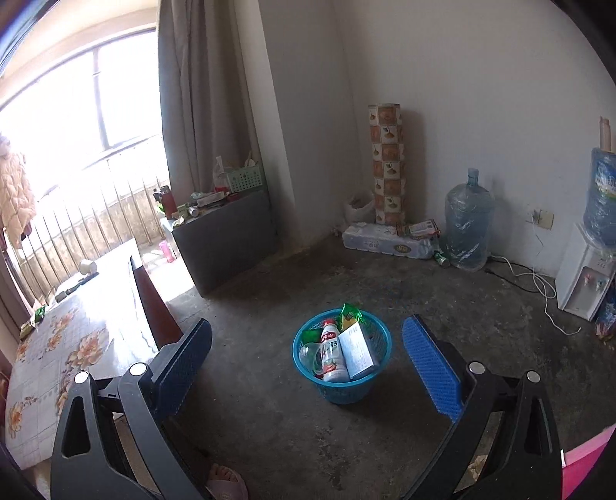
- Which would the camera see as farther away: the spot at pixel (220, 72) or the floor basket near (342, 355)?
- The spot at pixel (220, 72)
- Which would the camera see as farther away: the spot at pixel (408, 116) or the spot at pixel (262, 331)?
- The spot at pixel (408, 116)
- Which would the camera see as farther away: the spot at pixel (422, 81) or the spot at pixel (480, 345)?
- The spot at pixel (422, 81)
- Which would the camera see as farther away: the spot at pixel (313, 244) or the spot at pixel (426, 321)?
- The spot at pixel (313, 244)
